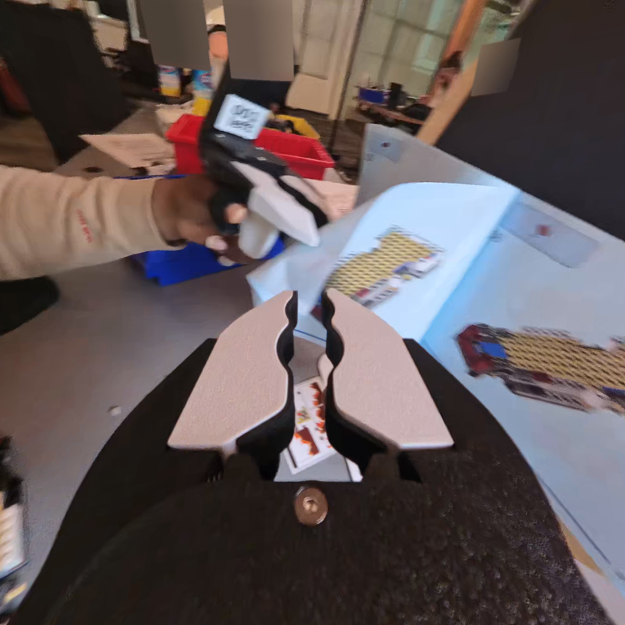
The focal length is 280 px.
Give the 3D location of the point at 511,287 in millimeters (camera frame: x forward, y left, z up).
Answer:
(189, -135, 18)

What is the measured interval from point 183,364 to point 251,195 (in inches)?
5.61

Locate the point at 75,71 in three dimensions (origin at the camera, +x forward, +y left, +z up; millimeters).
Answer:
(913, 787, 806)

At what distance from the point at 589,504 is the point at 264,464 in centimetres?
25.1

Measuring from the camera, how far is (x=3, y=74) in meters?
2.816

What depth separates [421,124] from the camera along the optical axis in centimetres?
272.3

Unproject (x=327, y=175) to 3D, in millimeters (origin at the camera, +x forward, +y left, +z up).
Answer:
(989, -52, 491)

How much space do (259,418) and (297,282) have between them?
0.127 metres

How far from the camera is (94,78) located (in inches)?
38.42

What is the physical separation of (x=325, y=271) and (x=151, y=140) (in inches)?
40.56

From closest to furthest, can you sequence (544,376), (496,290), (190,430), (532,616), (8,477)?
(532,616) < (190,430) < (544,376) < (496,290) < (8,477)

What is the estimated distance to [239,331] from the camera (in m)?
0.099

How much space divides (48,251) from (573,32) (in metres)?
0.490

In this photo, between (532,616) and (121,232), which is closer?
(532,616)

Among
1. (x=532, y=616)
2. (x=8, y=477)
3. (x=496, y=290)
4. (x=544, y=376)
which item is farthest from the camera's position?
(x=8, y=477)

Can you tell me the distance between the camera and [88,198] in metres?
0.288

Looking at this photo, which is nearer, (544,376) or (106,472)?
(106,472)

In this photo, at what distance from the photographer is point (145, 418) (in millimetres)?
69

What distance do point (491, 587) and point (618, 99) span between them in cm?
25.2

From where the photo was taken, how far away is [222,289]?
0.484 m

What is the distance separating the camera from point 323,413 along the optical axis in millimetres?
350

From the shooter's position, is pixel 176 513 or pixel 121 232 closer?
pixel 176 513

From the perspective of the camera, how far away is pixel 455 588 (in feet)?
0.135
